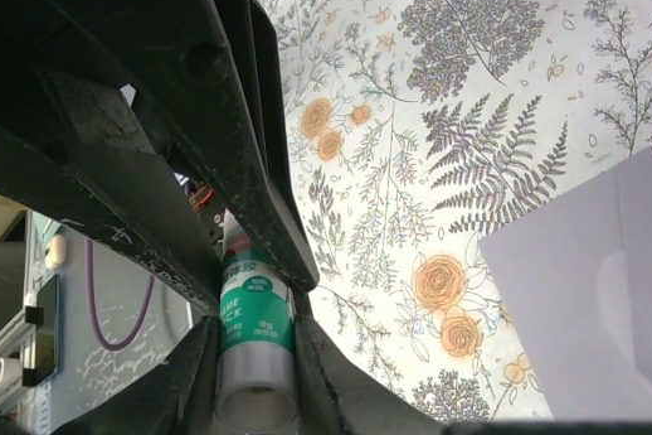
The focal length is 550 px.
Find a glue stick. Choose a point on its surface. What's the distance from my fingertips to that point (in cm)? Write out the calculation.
Where the fingertips would meet: pixel (257, 326), depth ≈ 14.9 cm
Glue stick: pixel (257, 405), depth ≈ 12.2 cm
Forward = object depth − fingertip depth = 12.2 − 14.9 = -2.7 cm
Right of the fingertips ≈ 0.0 cm
Down from the fingertips ≈ 1.4 cm
Distance = √(forward² + right² + down²) = √((-2.7)² + 0.0² + 1.4²) = 3.0 cm
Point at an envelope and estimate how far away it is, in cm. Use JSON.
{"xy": [650, 334], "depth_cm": 28.4}
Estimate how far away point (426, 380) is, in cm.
37.1
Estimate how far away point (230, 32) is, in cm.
13.9
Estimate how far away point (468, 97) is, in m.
0.401
